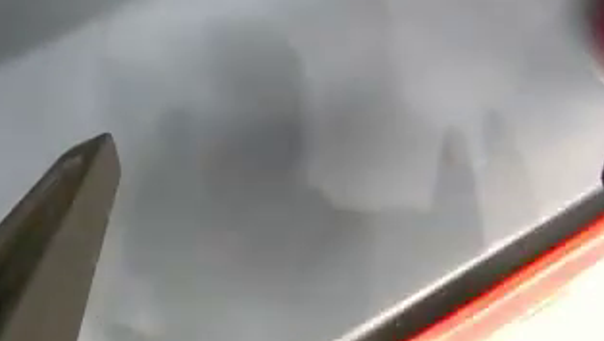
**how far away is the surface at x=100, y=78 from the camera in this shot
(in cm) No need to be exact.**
22 centimetres

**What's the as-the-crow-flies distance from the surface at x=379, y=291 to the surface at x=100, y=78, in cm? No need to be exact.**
12 centimetres

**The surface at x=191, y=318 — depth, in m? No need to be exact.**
0.19 metres

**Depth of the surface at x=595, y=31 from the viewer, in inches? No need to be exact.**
9 inches

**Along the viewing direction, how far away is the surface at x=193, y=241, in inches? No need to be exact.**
8 inches

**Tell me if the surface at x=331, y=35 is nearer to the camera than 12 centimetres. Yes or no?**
no

